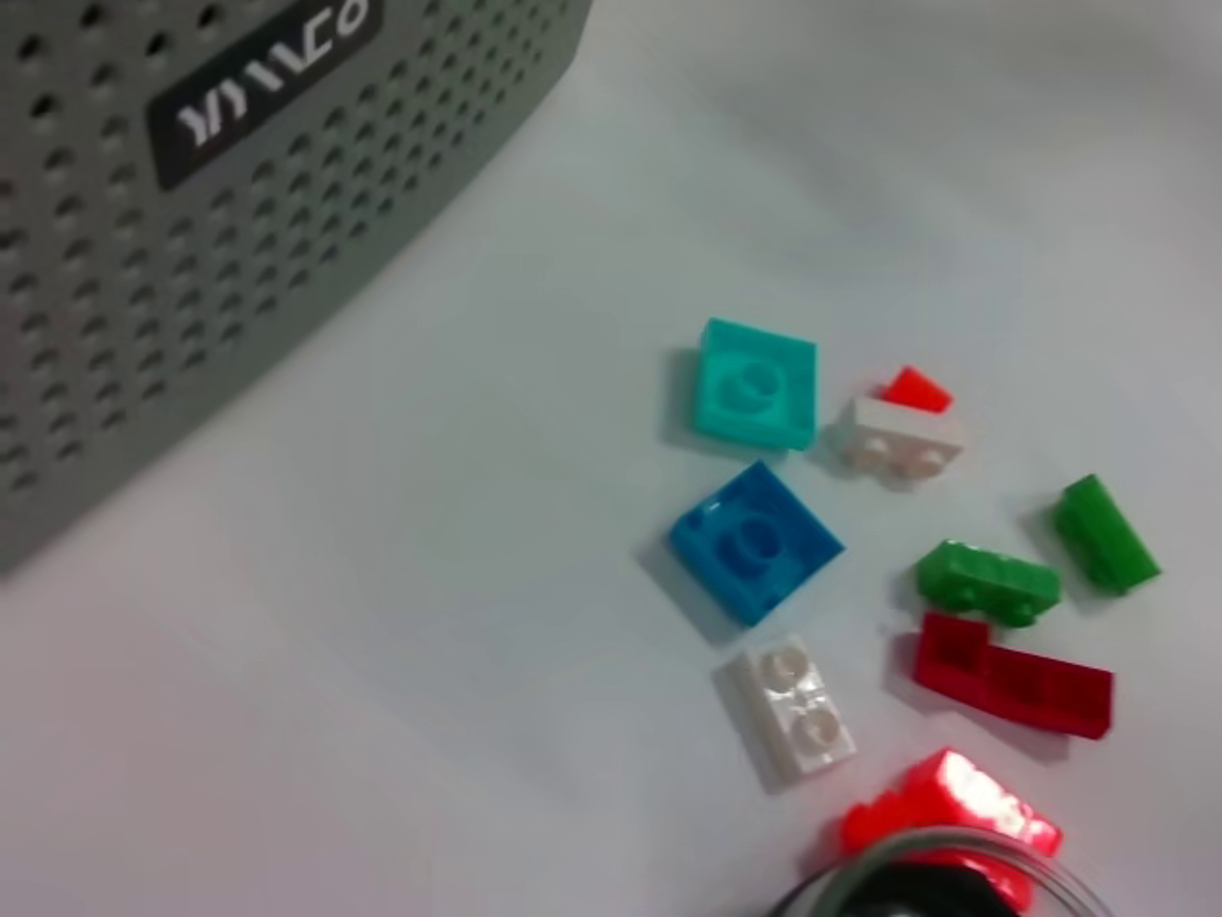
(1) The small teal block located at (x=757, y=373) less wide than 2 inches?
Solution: Yes
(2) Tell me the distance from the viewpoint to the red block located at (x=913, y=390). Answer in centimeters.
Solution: I'd say 32 centimeters.
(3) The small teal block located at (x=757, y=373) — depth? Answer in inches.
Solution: About 13 inches from the camera.
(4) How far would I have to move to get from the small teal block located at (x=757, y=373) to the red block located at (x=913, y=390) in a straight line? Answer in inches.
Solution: Somewhere around 2 inches.
